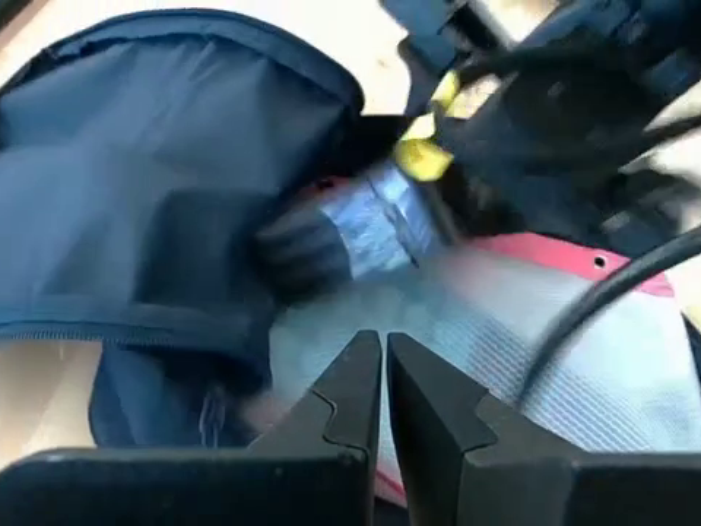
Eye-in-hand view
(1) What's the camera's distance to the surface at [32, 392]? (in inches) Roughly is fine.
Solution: 10 inches.
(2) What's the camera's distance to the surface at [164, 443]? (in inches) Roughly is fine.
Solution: 8 inches.
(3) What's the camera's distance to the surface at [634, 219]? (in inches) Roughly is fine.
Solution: 8 inches.
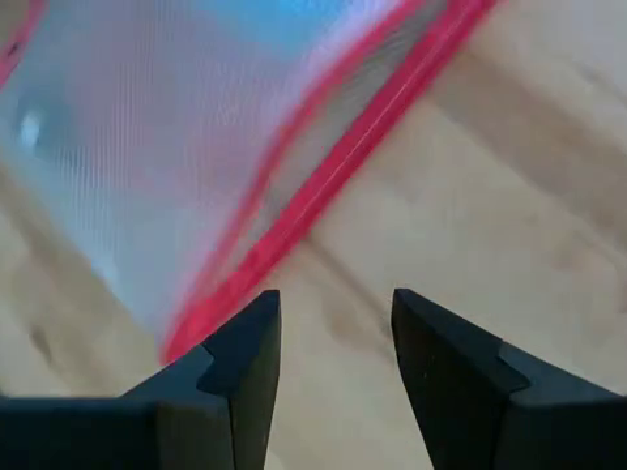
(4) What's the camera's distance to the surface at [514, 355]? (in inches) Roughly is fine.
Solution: 3 inches.
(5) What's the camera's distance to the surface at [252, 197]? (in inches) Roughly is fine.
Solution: 9 inches.
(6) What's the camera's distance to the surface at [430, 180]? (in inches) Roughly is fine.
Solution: 7 inches.
